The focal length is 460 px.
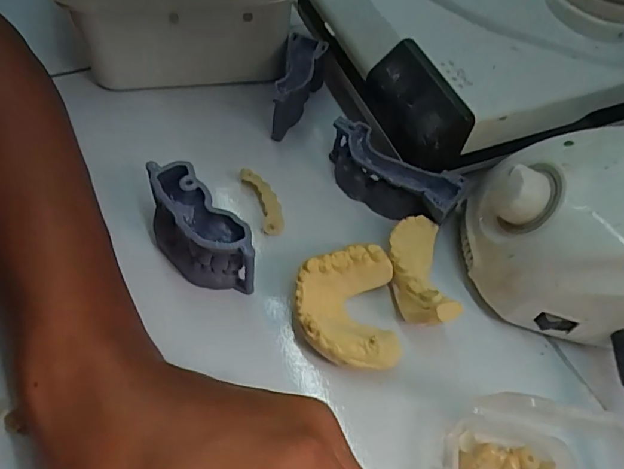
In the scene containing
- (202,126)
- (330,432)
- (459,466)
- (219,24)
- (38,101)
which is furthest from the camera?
(202,126)

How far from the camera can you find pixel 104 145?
0.365 metres

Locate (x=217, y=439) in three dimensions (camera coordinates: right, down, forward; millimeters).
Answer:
(-31, 67, 150)

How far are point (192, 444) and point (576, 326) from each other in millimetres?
194

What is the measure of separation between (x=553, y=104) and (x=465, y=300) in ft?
0.406

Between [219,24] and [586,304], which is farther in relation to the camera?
[219,24]

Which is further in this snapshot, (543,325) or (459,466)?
(543,325)

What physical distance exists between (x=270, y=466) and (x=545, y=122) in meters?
0.247

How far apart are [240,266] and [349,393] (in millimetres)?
86

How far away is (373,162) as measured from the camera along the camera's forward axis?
274 mm

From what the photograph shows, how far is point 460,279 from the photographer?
266 mm

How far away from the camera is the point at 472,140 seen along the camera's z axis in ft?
0.856

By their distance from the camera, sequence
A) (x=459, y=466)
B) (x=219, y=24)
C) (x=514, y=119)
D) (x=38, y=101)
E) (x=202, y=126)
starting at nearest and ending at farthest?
1. (x=459, y=466)
2. (x=38, y=101)
3. (x=514, y=119)
4. (x=219, y=24)
5. (x=202, y=126)

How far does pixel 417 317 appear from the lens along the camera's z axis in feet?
0.764

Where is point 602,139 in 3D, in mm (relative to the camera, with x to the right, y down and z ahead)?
(149, -49, 235)

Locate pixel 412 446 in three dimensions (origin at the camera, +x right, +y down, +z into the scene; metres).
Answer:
(0.048, 0.101, 0.219)

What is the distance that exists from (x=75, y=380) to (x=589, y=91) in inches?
11.84

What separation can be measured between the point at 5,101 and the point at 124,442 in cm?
18.2

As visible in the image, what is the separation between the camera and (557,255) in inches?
8.57

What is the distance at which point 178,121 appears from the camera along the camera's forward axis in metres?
0.329

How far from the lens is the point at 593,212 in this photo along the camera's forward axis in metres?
0.210

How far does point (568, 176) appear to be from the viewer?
0.730ft

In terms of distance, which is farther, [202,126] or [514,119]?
[202,126]
